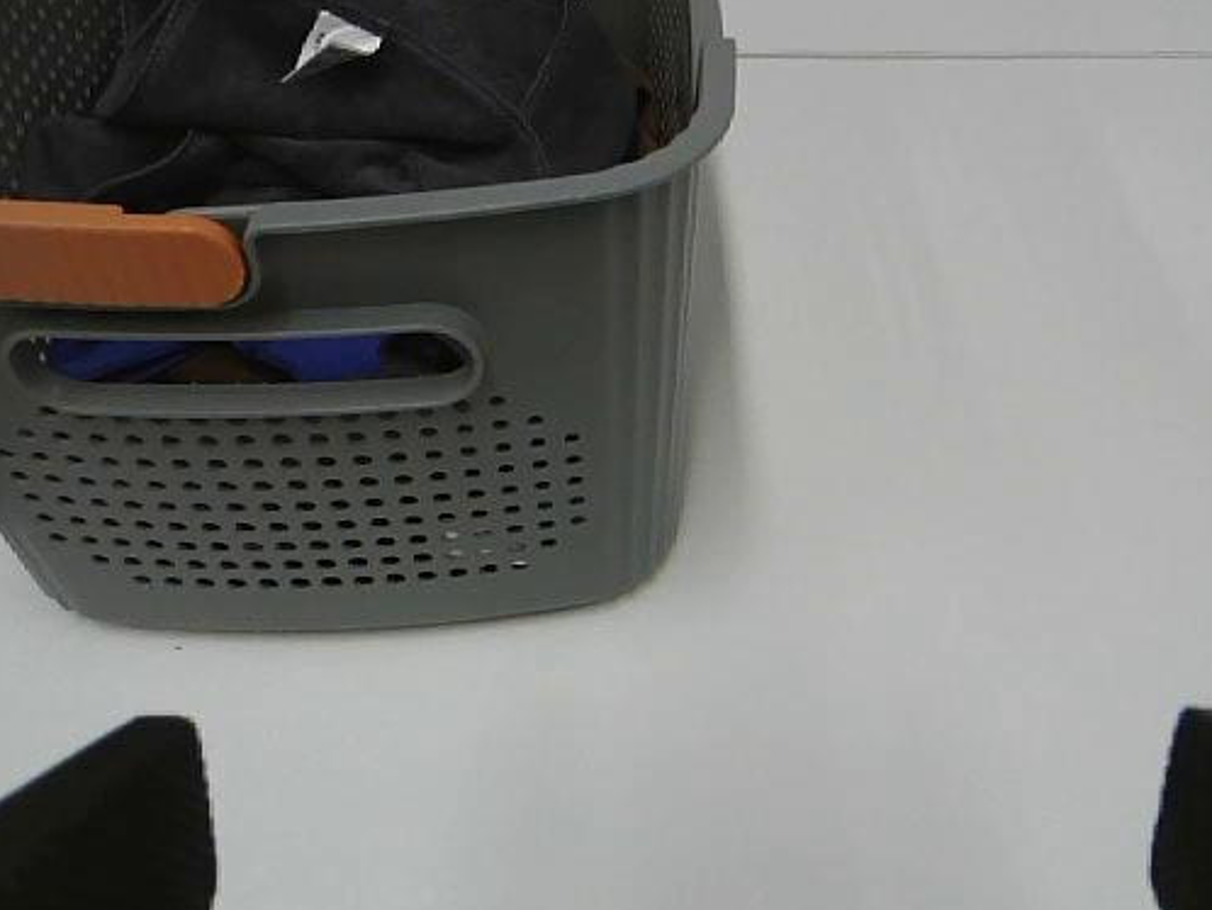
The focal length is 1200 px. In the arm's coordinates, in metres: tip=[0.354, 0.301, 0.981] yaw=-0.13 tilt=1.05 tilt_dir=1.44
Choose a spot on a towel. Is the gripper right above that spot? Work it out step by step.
Towel: at (376, 71)
Where the gripper would land: below the picture
Gap right in the picture ≈ -0.113 m
Gap up in the picture ≈ 0.355 m
Picture right, in the arm's axes = (cos(yaw), sin(yaw)) = (cos(-0.13), sin(-0.13)) = (0.992, -0.130)
Picture up, in the arm's axes = (-sin(yaw), cos(yaw)) = (0.130, 0.992)
Move = gap right × picture right + gap up × picture up = -0.113 × (0.992, -0.130) + 0.355 × (0.130, 0.992) = (-0.066, 0.367) m
New position = tip + move = (0.354, 0.301) + (-0.066, 0.367) = (0.288, 0.668) m
Distance to move = √((-0.066)² + 0.367²) = 0.373 m
Lined up (within 0.02 m)? 0.373 ≥ 0.02, so no
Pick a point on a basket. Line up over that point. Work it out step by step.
Basket: at (354, 487)
Where the gripper would land: below the picture
Gap right in the picture ≈ -0.097 m
Gap up in the picture ≈ 0.179 m
Picture right, in the arm's axes = (cos(yaw), sin(yaw)) = (cos(-0.13), sin(-0.13)) = (0.992, -0.130)
Picture up, in the arm's axes = (-sin(yaw), cos(yaw)) = (0.130, 0.992)
Move = gap right × picture right + gap up × picture up = -0.097 × (0.992, -0.130) + 0.179 × (0.130, 0.992) = (-0.073, 0.190) m
New position = tip + move = (0.354, 0.301) + (-0.073, 0.190) = (0.281, 0.491) m
Distance to move = √((-0.073)² + 0.190²) = 0.204 m
Lined up before moving (within 0.02 m)? 0.204 ≥ 0.02, so no
